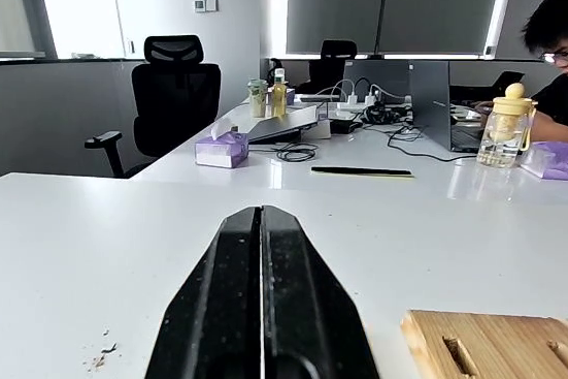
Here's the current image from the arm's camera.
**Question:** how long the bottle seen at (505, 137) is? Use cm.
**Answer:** I'd guess 18.1 cm.

